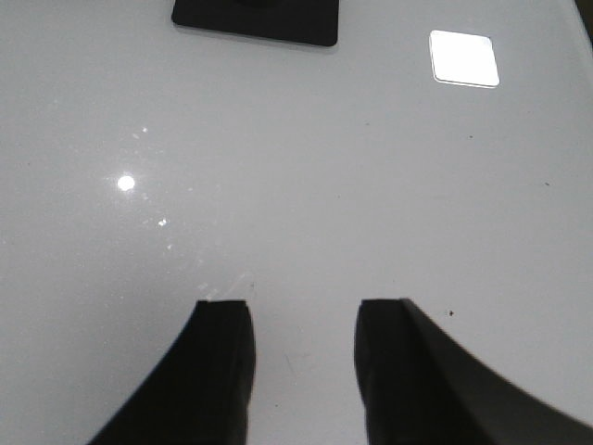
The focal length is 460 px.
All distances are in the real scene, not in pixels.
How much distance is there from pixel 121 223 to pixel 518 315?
309 millimetres

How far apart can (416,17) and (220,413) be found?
51.0 centimetres

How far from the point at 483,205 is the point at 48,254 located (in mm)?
346

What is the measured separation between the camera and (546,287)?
1.194 feet

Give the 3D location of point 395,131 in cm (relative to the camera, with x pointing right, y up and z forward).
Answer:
(9.4, 7.4, 42.1)

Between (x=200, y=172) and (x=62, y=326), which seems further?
(x=200, y=172)

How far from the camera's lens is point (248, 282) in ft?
1.104

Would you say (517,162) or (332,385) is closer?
(332,385)

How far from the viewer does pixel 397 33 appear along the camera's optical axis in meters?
0.483

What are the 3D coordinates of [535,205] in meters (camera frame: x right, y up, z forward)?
(0.210, 0.006, 0.400)

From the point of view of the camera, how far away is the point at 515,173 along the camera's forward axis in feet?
1.358

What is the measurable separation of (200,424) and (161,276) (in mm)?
272

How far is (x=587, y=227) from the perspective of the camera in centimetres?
39.6

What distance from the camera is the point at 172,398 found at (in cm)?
7.7

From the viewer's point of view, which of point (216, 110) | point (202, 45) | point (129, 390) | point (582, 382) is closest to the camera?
point (129, 390)

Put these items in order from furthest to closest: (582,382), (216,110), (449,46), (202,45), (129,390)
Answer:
(449,46)
(202,45)
(216,110)
(582,382)
(129,390)

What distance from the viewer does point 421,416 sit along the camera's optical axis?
7.8 centimetres

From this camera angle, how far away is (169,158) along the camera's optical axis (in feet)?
1.238

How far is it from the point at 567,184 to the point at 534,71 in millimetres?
138

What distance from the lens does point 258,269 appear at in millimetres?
342

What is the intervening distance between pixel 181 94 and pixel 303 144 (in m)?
0.119

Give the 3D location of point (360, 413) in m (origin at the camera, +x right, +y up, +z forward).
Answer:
(0.044, -0.133, 0.303)

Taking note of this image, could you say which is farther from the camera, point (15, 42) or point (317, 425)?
point (15, 42)
